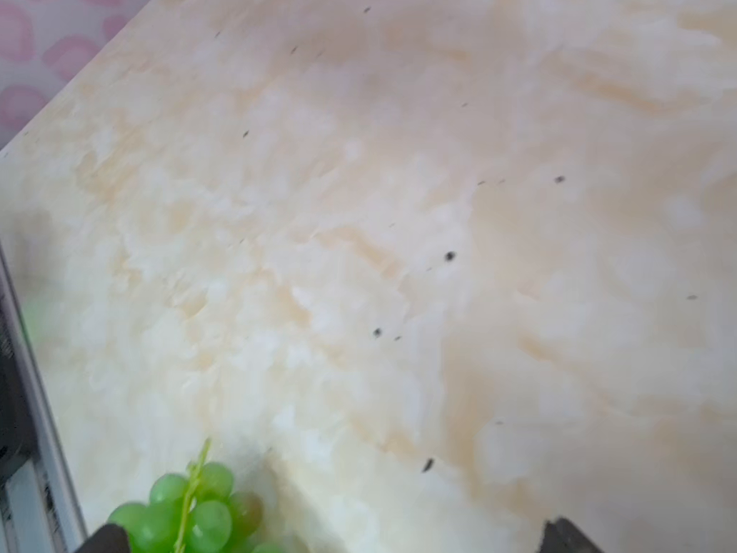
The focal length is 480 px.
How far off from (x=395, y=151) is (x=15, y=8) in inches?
18.92

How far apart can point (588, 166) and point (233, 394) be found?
212mm

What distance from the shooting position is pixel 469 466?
206 millimetres

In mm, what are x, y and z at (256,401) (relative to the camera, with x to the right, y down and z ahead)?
(-60, 62, 252)

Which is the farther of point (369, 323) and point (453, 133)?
point (453, 133)

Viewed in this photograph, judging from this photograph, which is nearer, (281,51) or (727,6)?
(727,6)

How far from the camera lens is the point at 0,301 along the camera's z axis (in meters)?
0.359

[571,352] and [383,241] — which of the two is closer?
[571,352]

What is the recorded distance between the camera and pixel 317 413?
238 millimetres

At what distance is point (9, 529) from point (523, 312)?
31.3 cm

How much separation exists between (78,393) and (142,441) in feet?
0.225

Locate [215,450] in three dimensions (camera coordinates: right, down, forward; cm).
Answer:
(-8.1, 8.6, 24.8)

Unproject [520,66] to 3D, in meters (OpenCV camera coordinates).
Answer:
(0.086, -0.113, 0.283)

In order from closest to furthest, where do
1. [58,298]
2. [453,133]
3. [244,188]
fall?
[453,133] → [244,188] → [58,298]

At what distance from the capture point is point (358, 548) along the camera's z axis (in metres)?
0.207

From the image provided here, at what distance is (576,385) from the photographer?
20.6 centimetres

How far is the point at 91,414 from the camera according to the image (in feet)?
0.935

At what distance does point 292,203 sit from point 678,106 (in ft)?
0.675

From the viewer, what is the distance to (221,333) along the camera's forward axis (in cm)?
27.7

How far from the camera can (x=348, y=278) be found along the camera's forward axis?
264 millimetres

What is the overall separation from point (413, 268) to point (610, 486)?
0.396 feet

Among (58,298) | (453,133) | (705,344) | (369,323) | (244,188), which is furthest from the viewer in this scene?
(58,298)

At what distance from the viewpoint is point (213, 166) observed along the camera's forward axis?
339 millimetres
